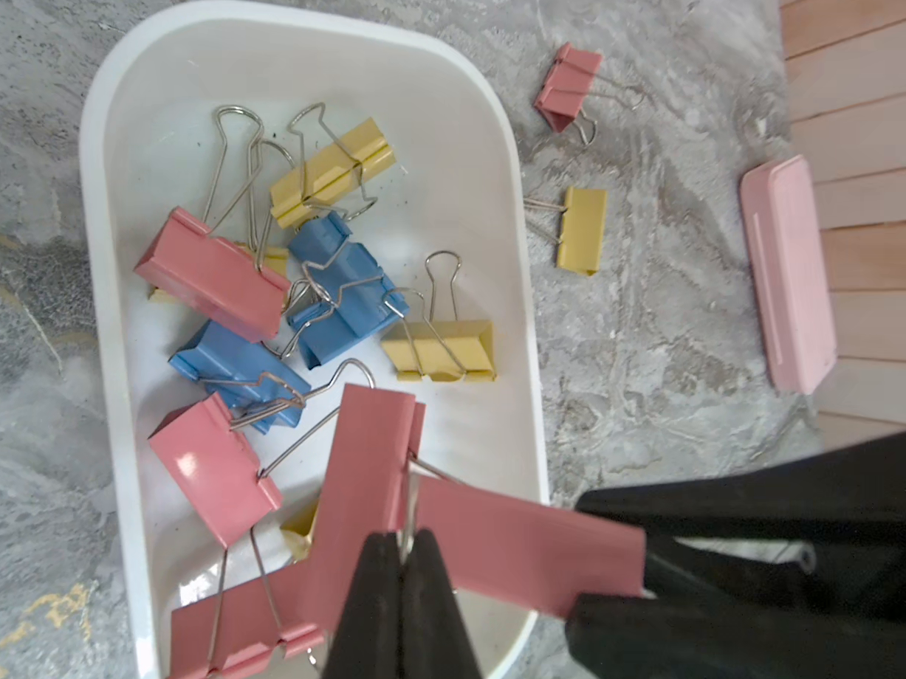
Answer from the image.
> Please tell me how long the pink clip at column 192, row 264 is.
0.051 m
